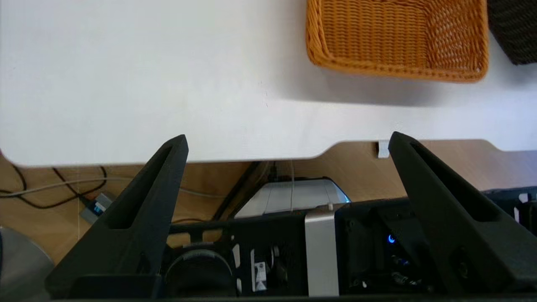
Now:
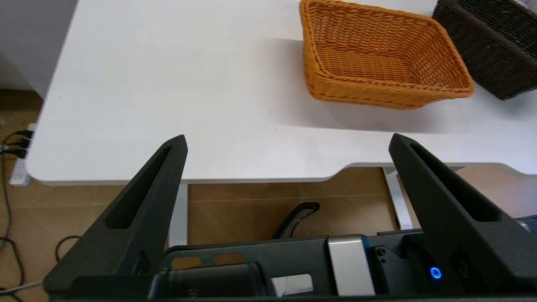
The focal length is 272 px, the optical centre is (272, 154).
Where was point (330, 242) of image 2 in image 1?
[307, 220]
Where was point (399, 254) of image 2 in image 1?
[365, 224]
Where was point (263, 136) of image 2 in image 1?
[252, 111]
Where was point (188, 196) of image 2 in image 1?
hidden
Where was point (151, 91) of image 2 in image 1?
[124, 52]
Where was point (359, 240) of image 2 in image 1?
[332, 216]
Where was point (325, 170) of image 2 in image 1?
[314, 149]
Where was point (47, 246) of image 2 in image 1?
hidden
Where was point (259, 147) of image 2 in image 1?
[247, 124]
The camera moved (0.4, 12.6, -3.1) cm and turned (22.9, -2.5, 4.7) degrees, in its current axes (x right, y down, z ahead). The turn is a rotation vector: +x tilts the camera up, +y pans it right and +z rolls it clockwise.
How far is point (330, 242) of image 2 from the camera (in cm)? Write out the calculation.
In image 1: (307, 220)
Lens distortion: small
Without the rotation = (307, 220) rotated by (-22.9, 2.5, -4.7) degrees = (339, 352)
Parallax in y = 352 − 242 = 110 px
Pixels from centre = 352 − 154 = 198 px
Depth = (focal length × move down − pixels from centre × move ahead) / parallax = (272 × 12.6 − 198 × (-3.1)) / 110 = (3427.2 − (-613.8)) / 110 = 4041 / 110 = 36.7 cm
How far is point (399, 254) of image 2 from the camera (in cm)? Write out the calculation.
In image 1: (365, 224)
Lens distortion: small
Without the rotation = (365, 224) rotated by (-22.9, 2.5, -4.7) degrees = (412, 353)
Parallax in y = 353 − 254 = 99 px
Pixels from centre = 353 − 154 = 199 px
Depth = (focal length × move down − pixels from centre × move ahead) / parallax = (272 × 12.6 − 199 × (-3.1)) / 99 = (3427.2 − (-616.9)) / 99 = 4044.1 / 99 = 40.8 cm
